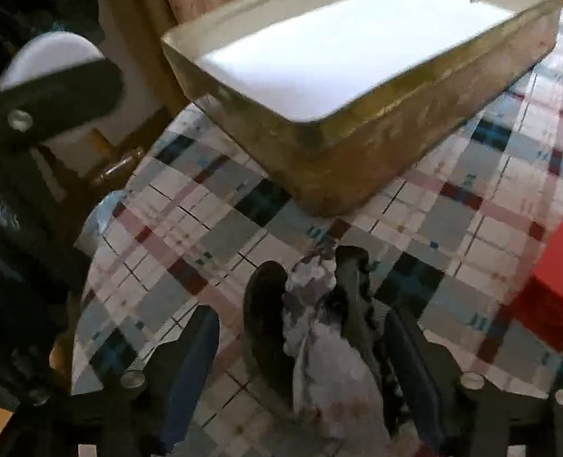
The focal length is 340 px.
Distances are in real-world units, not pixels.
> How far is point (150, 58) from point (184, 80)?
43.2 inches
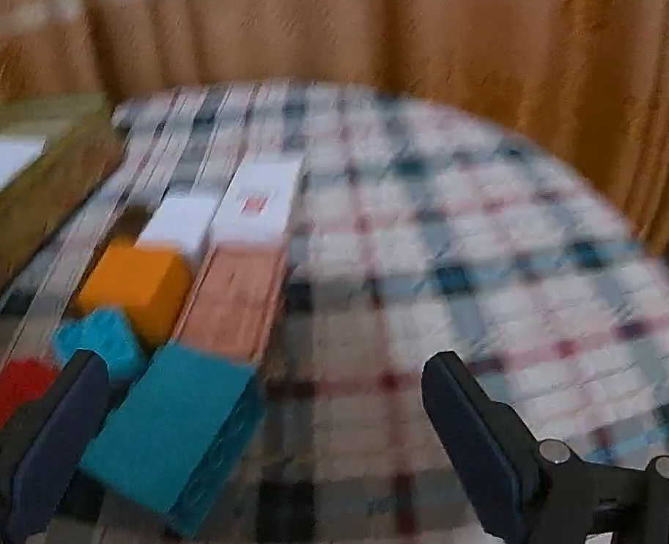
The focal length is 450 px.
> How far is point (518, 467) from point (72, 266)?
10.3 inches
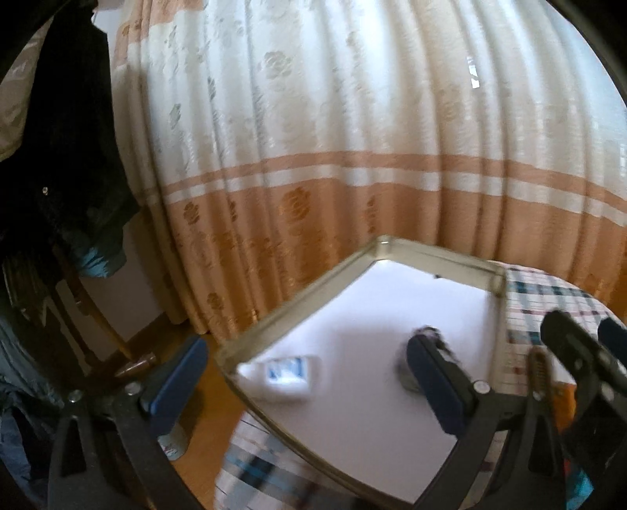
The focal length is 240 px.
> How far is point (279, 133) from point (460, 288)?
18.0 inches
